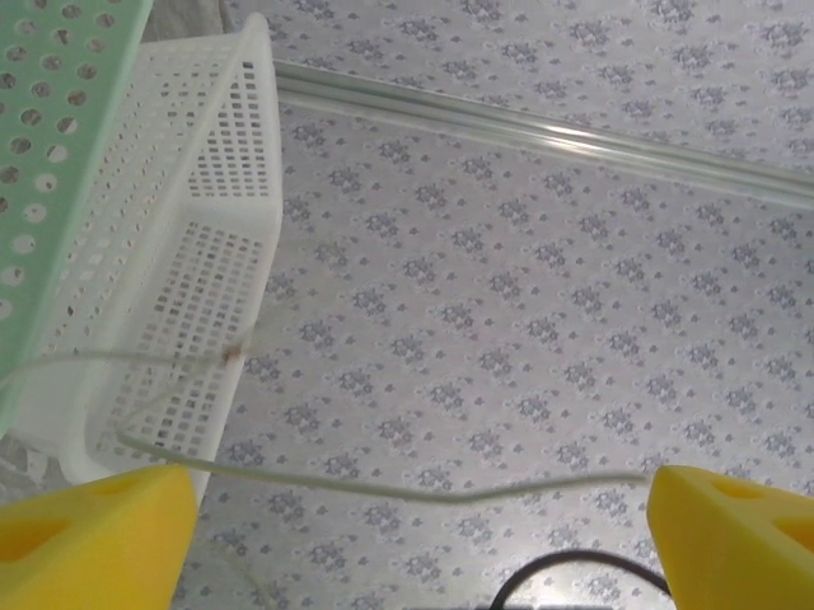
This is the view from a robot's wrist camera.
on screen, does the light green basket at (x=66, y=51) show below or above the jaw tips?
above
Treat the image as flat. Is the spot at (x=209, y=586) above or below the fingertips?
below
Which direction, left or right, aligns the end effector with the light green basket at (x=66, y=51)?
left
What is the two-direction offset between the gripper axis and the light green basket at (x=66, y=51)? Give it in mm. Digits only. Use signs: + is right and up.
(-167, 80)
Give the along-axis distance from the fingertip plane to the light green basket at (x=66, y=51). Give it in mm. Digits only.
192
